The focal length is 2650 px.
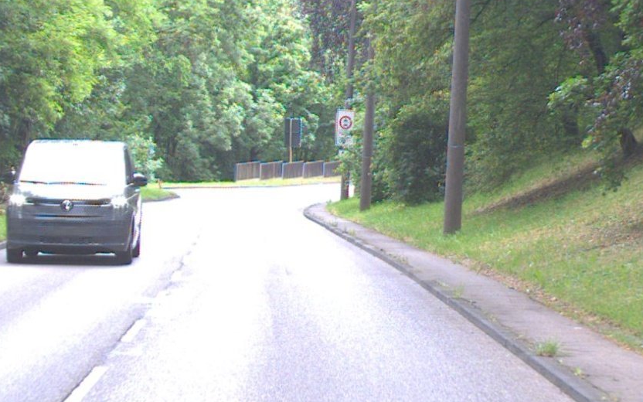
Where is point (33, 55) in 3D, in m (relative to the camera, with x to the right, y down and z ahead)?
(-7.01, -3.51, 64.57)

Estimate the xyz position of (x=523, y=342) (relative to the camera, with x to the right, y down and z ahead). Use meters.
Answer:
(1.77, 1.24, 23.22)

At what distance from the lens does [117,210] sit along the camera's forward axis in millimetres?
40231

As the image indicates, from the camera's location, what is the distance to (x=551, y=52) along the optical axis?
58.4 metres

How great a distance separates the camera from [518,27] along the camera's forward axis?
56.6m

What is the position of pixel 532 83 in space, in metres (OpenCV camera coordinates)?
(4.67, -2.56, 58.42)

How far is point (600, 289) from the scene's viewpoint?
29182 millimetres

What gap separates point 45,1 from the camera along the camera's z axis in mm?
61525

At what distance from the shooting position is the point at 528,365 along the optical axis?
20.4 meters

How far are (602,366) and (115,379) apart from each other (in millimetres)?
3739

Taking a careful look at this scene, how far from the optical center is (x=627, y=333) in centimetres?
2351

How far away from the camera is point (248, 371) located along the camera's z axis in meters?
19.7

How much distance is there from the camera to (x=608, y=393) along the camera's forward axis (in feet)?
57.0
